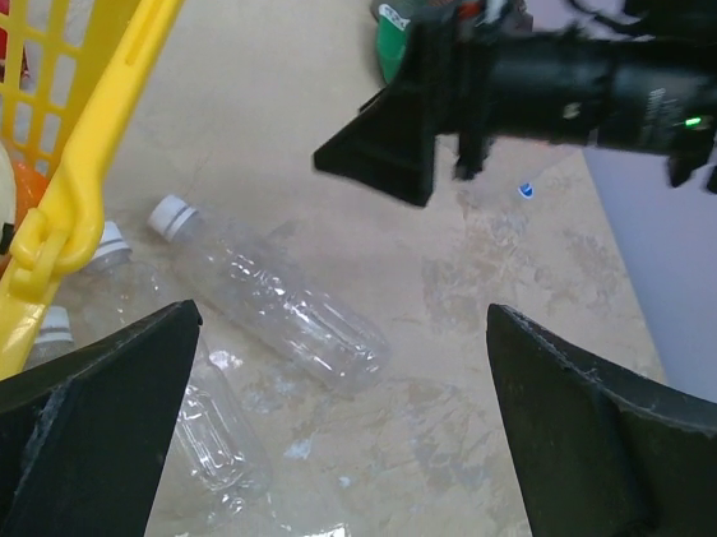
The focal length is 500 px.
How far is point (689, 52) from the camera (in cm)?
22.9
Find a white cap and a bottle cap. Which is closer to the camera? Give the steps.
White cap: pixel (171, 212), depth ~ 36.8 cm
Bottle cap: pixel (55, 329), depth ~ 30.5 cm
Compare the depths: 30.5 < 36.8
Closer: bottle cap
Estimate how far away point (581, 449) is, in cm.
8.6
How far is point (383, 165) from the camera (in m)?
0.283
